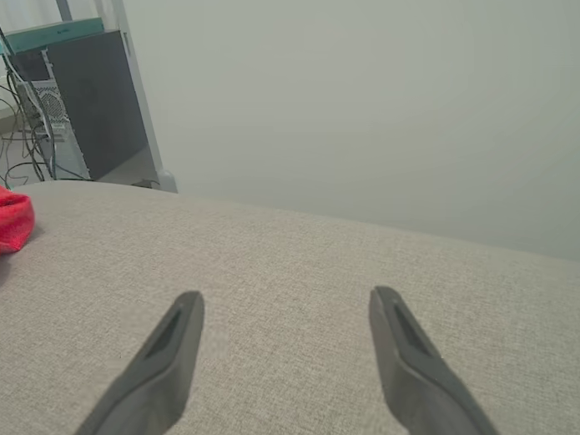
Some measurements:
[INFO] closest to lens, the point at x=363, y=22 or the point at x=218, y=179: point at x=363, y=22
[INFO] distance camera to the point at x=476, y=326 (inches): 9.6
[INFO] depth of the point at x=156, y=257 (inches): 13.0
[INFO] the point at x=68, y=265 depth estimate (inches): 13.0
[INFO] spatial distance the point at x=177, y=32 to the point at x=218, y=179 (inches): 10.0
